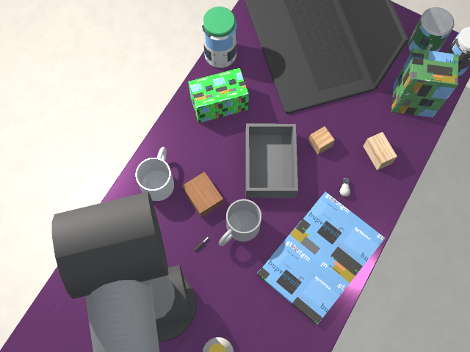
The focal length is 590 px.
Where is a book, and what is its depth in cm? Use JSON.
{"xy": [320, 257], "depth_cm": 123.5}
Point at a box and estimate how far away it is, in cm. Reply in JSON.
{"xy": [425, 83], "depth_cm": 121.9}
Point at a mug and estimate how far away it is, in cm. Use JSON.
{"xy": [241, 221], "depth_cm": 127.2}
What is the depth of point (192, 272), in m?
1.24
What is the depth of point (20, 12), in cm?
254.6
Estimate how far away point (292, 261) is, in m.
1.23
